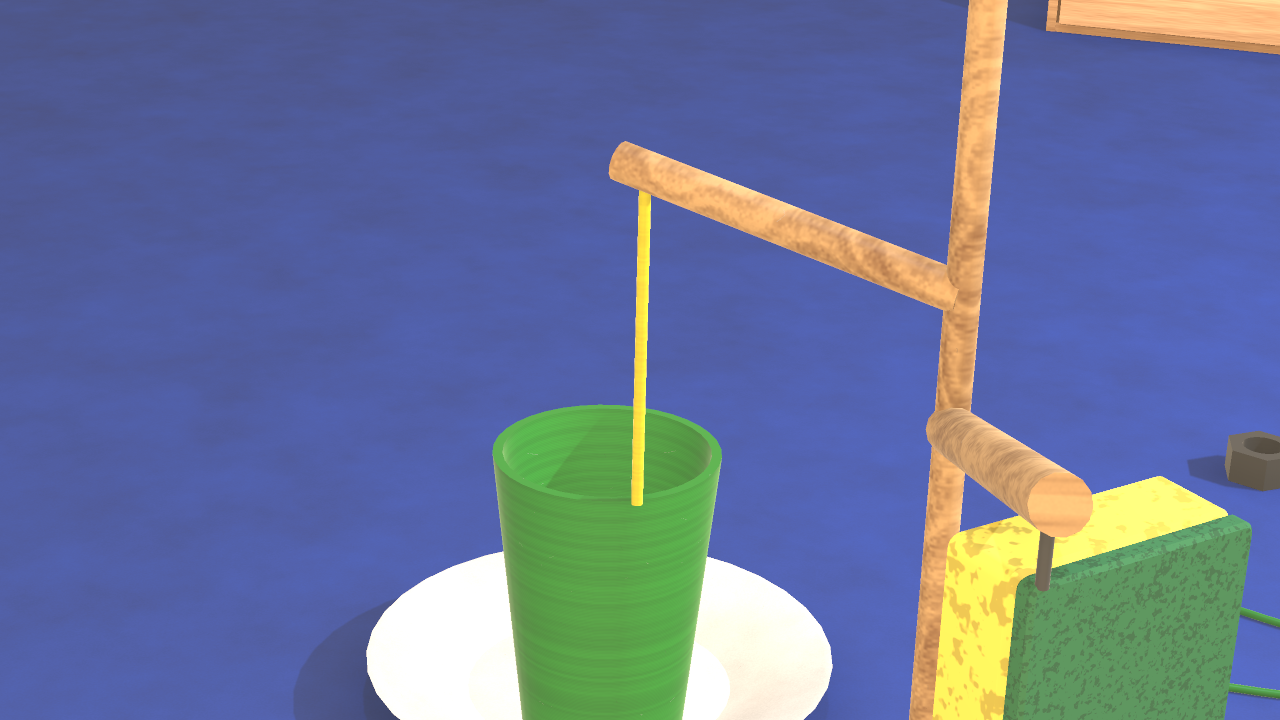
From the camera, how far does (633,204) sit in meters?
1.459

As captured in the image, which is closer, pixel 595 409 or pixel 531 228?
pixel 595 409

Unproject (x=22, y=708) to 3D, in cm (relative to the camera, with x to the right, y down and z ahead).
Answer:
(-24.7, 13.9, 85.1)

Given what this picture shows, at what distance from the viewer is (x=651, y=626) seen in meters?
0.627

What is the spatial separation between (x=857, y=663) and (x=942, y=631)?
44.7 cm

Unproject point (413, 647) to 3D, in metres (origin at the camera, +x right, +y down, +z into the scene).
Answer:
(-0.093, 0.118, 0.875)

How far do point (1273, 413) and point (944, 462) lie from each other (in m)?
0.664

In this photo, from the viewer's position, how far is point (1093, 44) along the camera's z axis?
6.269ft

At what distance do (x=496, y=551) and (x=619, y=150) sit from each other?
0.449 meters

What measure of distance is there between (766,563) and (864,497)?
0.088 m

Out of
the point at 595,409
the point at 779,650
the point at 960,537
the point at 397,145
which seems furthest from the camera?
the point at 397,145

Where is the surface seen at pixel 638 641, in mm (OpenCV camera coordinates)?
(0, 83, 628)

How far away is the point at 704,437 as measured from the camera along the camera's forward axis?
25.37 inches

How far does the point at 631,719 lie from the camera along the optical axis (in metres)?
0.641

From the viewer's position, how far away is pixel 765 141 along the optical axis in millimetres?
1606

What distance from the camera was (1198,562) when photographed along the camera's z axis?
45.4cm

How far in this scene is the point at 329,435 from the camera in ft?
3.604

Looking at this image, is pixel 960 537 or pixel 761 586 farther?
pixel 761 586

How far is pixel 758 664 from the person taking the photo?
87.8 cm

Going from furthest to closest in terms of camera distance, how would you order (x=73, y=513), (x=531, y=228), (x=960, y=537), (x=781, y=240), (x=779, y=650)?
(x=531, y=228) > (x=73, y=513) > (x=779, y=650) > (x=781, y=240) > (x=960, y=537)

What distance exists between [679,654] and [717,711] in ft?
0.719

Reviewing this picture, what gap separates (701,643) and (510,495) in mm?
302

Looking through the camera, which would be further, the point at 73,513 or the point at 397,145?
the point at 397,145
